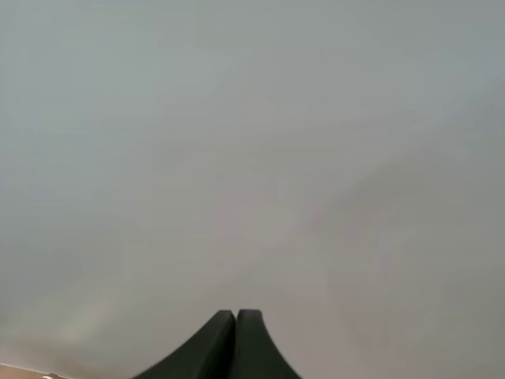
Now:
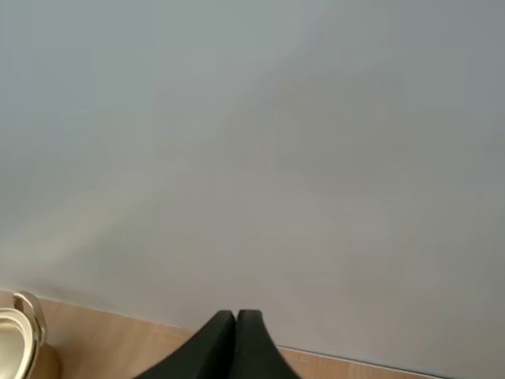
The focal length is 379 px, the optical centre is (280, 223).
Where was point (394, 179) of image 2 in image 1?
[396, 280]
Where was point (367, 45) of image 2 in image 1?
[368, 184]
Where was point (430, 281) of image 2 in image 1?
[434, 363]
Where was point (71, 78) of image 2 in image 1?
[121, 197]
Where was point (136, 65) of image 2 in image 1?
[179, 190]
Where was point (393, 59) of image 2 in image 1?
[389, 194]
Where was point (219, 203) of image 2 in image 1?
[244, 296]
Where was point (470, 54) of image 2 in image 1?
[449, 192]
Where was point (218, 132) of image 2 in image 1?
[246, 240]
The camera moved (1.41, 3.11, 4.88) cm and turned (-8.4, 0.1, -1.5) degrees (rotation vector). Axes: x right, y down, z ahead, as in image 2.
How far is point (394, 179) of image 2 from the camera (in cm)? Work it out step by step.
Match in image 1: (396, 280)
Lens distortion: small
Without the rotation = (396, 280) rotated by (8.4, -0.1, 1.5) degrees = (393, 227)
Disparity in y = 227 - 179 = 48 px
Pixels from centre = 227 - 223 = 4 px
Depth = (focal length · move down - pixels from centre · move ahead) / disparity = (379 · 3.11 - 4 · 4.88) / 48 = (1178.69 - 19.52) / 48 = 1159.17 / 48 = 24.1 cm
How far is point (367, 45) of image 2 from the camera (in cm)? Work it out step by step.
Match in image 1: (368, 184)
Lens distortion: small
Without the rotation = (368, 184) rotated by (8.4, -0.1, 1.5) degrees = (371, 129)
Disparity in y = 129 - 45 = 84 px
Pixels from centre = 129 - 223 = -94 px
Depth = (focal length · move down - pixels from centre · move ahead) / disparity = (379 · 3.11 - (-94) · 4.88) / 84 = (1178.69 - (-458.72)) / 84 = 1637.41 / 84 = 19.5 cm
